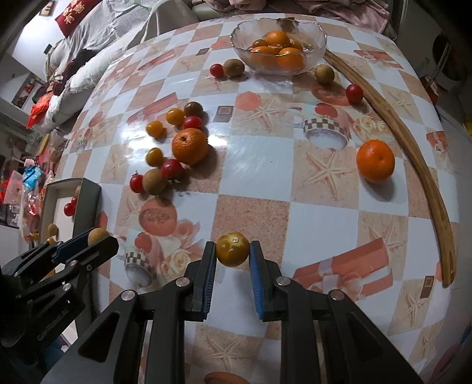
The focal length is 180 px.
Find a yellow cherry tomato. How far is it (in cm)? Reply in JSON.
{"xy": [232, 249], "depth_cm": 10.8}
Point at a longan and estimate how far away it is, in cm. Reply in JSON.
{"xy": [324, 74], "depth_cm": 15.0}
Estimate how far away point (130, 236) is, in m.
0.185
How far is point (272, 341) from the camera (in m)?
0.125
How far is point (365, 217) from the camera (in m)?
0.130
